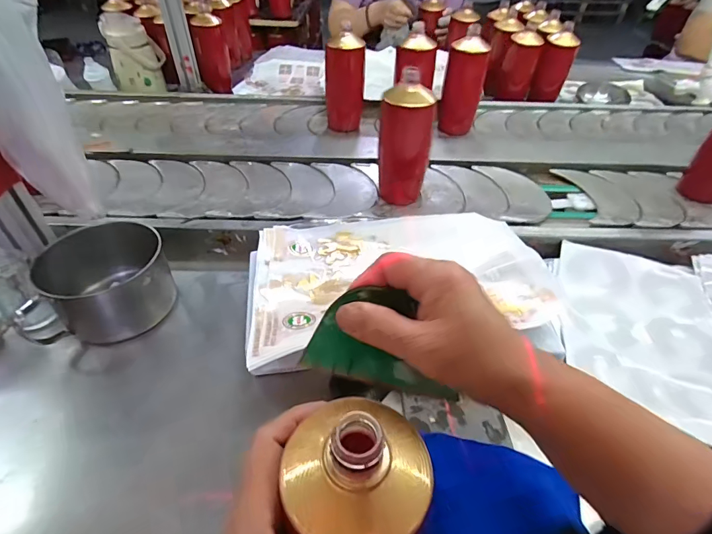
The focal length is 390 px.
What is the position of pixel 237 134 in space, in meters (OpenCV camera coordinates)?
(-0.255, -0.285, 0.841)

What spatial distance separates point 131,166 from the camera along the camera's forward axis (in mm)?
714

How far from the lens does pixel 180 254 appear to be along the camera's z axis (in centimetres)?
60.1

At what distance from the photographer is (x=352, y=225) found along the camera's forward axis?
22.20 inches

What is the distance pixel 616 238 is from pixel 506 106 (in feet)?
1.779

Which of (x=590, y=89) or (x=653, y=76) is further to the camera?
(x=653, y=76)

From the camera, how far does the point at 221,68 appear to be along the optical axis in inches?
40.76

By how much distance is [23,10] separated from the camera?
0.357 meters

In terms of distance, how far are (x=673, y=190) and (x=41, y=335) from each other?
1.052 metres

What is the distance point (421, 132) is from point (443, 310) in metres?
0.440

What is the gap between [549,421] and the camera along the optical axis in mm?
210

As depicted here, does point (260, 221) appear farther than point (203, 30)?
No

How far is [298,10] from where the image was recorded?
1.479m

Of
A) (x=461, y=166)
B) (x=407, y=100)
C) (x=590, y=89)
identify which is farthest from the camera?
(x=590, y=89)

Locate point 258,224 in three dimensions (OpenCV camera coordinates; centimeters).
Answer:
(-14.9, -6.6, 60.0)

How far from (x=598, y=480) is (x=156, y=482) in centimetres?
49.5

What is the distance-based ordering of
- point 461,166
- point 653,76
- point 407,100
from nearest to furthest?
point 407,100 < point 461,166 < point 653,76

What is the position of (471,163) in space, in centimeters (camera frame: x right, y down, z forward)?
(22.7, -20.4, 77.4)

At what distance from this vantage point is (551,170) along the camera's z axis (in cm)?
76.6

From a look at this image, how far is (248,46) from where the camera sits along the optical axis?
1250 millimetres

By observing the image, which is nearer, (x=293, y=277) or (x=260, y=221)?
(x=293, y=277)

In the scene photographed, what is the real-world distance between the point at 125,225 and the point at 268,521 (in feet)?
1.517

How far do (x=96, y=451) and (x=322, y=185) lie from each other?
1.642 ft
